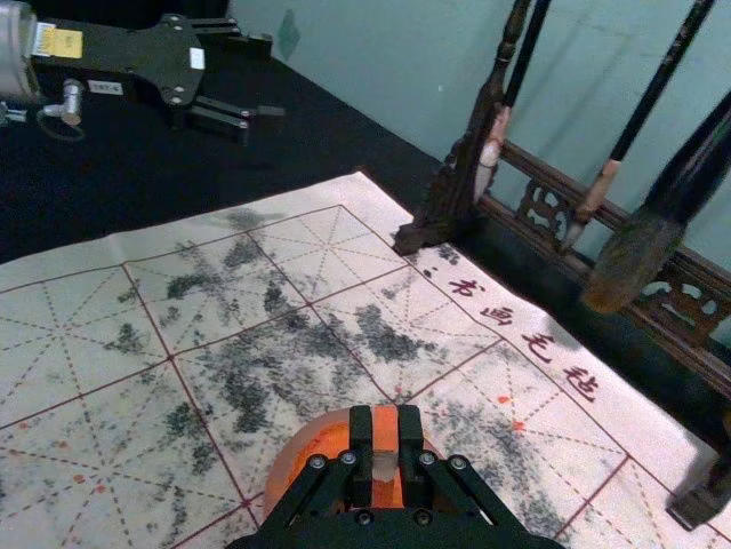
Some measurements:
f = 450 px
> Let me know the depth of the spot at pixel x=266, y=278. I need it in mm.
339 millimeters.
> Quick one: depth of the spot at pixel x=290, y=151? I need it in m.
0.502 meters.
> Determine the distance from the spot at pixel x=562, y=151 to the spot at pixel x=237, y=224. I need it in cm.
30.3 centimeters.
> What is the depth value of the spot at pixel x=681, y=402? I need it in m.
0.297 meters.
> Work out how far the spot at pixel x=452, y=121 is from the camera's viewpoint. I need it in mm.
503 millimeters.
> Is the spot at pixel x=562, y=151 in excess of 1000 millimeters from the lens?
No.
